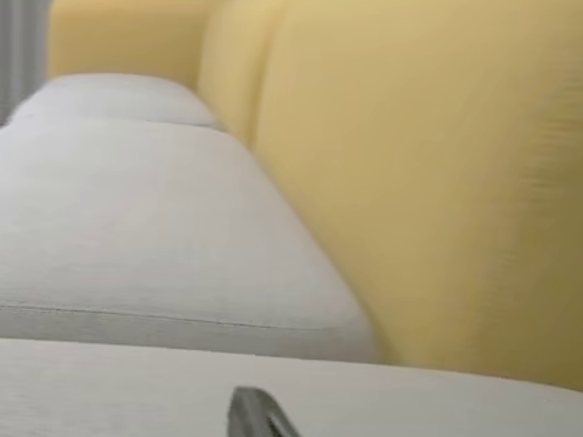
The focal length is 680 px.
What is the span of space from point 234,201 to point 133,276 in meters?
0.33

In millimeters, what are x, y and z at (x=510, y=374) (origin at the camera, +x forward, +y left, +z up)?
(639, -182, -135)

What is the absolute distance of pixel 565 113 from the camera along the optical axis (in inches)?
23.69

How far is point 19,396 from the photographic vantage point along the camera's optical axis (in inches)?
12.97

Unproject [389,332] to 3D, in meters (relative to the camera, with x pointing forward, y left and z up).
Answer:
(0.742, -0.097, -0.117)

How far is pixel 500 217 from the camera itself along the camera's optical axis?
630 millimetres

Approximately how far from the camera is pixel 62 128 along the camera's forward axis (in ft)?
4.19

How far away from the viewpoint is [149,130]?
1.41m

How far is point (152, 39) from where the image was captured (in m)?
2.78

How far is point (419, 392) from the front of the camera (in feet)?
1.49

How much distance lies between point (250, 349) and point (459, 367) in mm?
185

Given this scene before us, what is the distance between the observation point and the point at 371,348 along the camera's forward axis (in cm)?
66.9

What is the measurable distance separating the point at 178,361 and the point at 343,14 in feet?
2.73

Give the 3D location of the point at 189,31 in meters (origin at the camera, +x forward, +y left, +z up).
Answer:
(2.774, 0.396, 0.711)

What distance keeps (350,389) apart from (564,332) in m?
0.27

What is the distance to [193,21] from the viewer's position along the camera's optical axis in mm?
2767

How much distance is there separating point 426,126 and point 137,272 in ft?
1.05

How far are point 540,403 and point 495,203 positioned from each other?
0.646 ft
